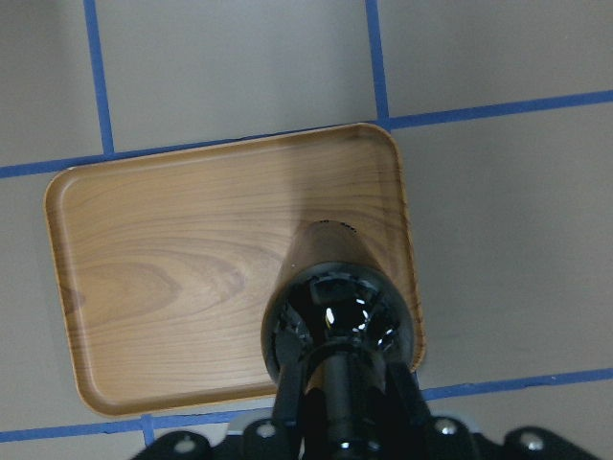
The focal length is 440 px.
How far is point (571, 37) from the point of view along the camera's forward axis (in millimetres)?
377

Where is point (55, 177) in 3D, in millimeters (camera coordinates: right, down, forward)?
(-221, -44, 383)

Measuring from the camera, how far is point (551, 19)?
1.234 ft

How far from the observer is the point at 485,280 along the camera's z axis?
1.281 ft

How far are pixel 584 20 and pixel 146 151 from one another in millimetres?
395

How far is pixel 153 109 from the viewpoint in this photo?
15.26 inches

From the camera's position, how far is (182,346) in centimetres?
39.7

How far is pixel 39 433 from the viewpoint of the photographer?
406 millimetres

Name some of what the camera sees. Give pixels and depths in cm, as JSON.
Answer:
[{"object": "tray", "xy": [164, 278], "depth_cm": 39.4}, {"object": "bottle", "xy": [336, 308], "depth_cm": 19.1}]

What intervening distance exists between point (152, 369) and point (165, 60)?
0.274 m

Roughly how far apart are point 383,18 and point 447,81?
7.7cm

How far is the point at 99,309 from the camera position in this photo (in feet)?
1.300

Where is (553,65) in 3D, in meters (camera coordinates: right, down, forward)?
(0.208, -0.140, 0.378)

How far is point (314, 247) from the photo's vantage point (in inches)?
10.65

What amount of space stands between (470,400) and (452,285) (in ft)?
0.347
